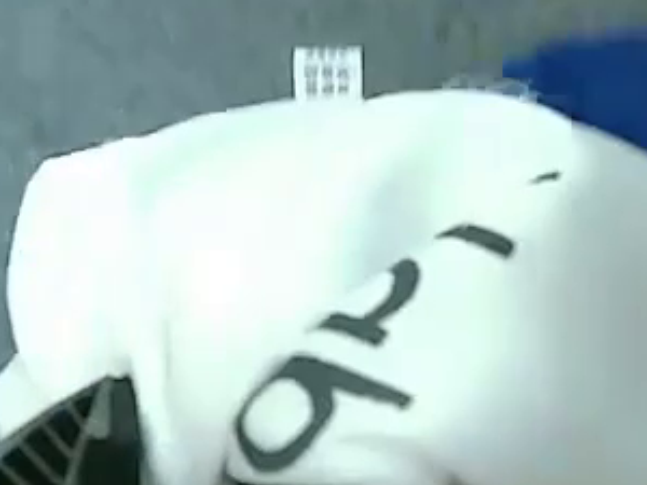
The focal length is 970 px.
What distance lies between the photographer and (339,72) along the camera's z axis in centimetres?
35.1

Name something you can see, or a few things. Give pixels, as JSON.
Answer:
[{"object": "blue shirt", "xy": [637, 89]}, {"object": "white shirt", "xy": [464, 315]}]

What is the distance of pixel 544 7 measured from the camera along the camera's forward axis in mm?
357

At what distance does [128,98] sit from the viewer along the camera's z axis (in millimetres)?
349

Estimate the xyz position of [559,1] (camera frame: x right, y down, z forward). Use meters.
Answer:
(0.083, -0.085, 0.357)

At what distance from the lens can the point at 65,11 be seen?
358 mm

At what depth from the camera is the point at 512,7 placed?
357 millimetres

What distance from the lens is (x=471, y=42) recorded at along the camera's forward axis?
354 mm

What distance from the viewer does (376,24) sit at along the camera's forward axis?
14.01 inches

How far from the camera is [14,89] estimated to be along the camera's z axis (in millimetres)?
350
